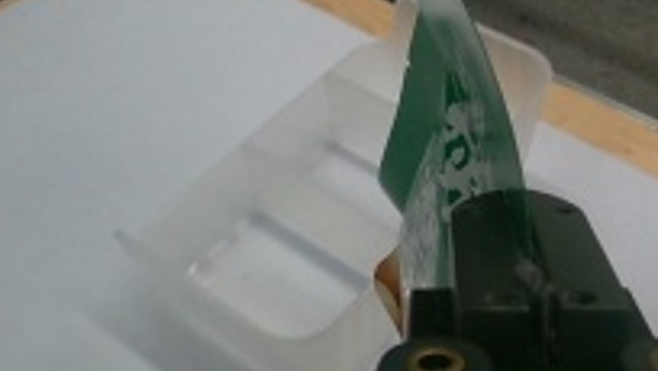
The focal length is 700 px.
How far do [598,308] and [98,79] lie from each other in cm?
54.0

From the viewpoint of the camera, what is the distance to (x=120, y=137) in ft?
1.727

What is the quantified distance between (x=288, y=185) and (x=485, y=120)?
33.4cm

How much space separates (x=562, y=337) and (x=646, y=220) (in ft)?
1.304

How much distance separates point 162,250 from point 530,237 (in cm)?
34.8

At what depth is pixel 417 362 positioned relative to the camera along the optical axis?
0.236 feet

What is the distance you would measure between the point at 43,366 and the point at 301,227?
6.38 inches

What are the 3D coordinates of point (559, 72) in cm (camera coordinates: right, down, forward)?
(49.8, -24.5, 146.1)

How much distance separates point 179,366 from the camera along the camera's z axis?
40.6cm

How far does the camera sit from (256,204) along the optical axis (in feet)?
1.520

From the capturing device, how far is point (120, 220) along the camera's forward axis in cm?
47.7

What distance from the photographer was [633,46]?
1.494m

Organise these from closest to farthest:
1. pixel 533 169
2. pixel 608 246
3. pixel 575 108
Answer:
pixel 608 246
pixel 533 169
pixel 575 108

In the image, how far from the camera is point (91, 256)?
0.462 meters

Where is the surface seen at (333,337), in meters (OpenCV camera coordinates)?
(0.003, 0.067, 0.313)

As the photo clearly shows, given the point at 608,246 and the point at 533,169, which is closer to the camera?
the point at 608,246

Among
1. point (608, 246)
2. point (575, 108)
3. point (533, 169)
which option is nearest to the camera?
point (608, 246)

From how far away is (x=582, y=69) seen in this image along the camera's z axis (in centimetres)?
146.4

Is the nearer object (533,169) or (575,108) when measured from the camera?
(533,169)

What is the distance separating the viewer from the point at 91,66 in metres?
0.578

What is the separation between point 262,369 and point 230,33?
299 millimetres

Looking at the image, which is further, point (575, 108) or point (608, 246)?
point (575, 108)

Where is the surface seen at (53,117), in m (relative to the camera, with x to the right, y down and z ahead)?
(-0.193, -0.048, 0.545)
